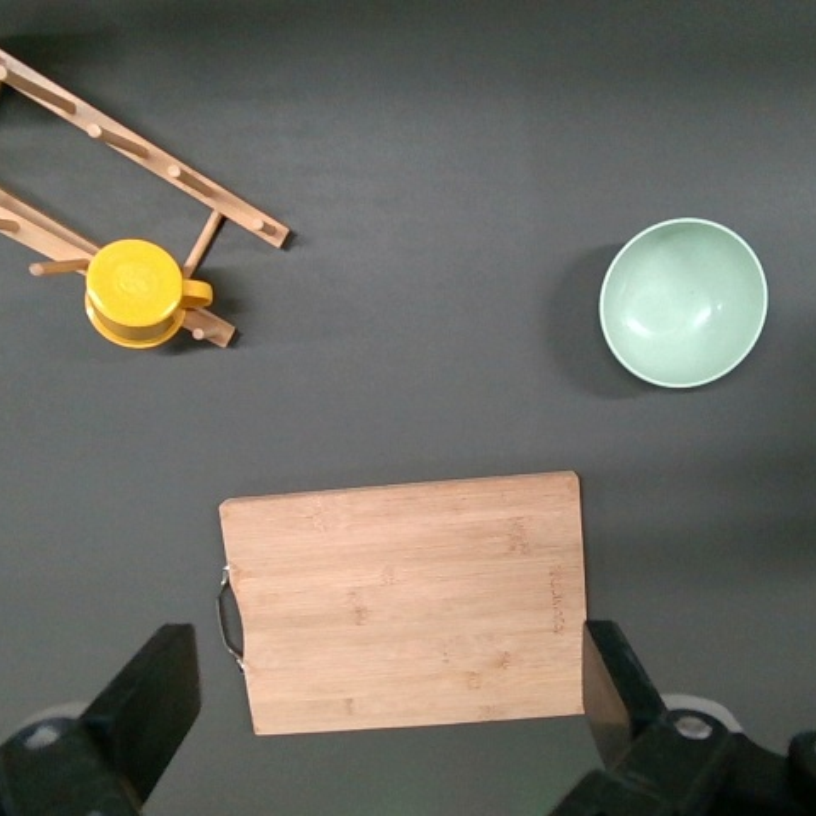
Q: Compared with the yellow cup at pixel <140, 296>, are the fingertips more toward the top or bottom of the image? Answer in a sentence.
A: The fingertips are closer to the bottom edge than the yellow cup at pixel <140, 296>.
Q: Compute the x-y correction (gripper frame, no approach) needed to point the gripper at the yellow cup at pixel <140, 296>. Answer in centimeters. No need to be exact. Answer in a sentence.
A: The in-plane displacement from the gripper axis to the yellow cup at pixel <140, 296> amounts to 21 centimeters to the left and 12 centimeters up.
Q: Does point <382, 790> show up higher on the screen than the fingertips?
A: No.
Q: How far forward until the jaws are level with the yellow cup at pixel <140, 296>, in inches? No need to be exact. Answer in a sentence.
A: The approach-axis offset between the TCP and the yellow cup at pixel <140, 296> is 13 inches.
